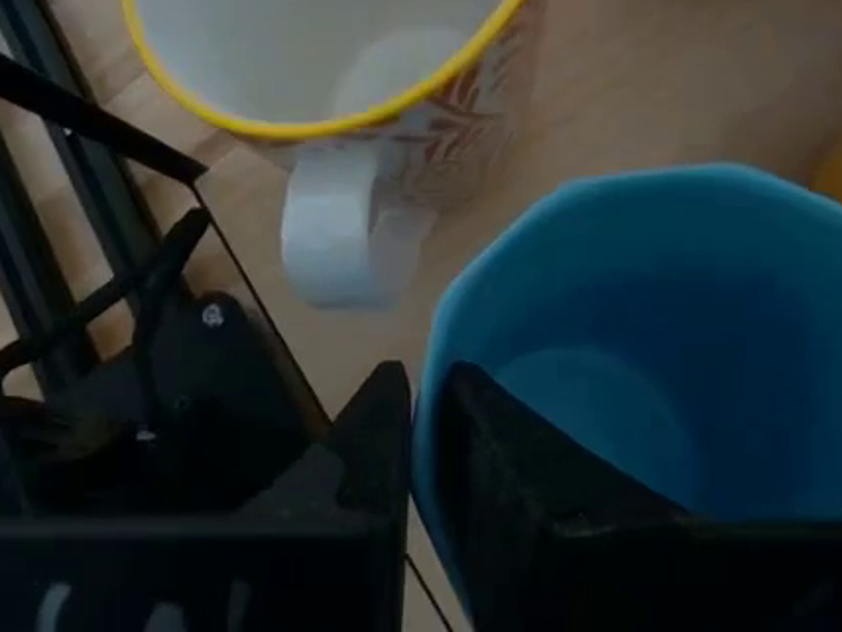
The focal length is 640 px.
what sideways move puts the gripper in line with the yellow-rimmed mug at (370,111) (millimeters)?
Answer: left by 10 mm
What's the along-axis gap between the gripper tips and the yellow-rimmed mug at (370,111) (millimeters)?
Answer: approximately 12 mm
My hand camera: how far up or down to the yellow-rimmed mug at (370,111) from my aim (millimeters)?
Answer: up by 46 mm
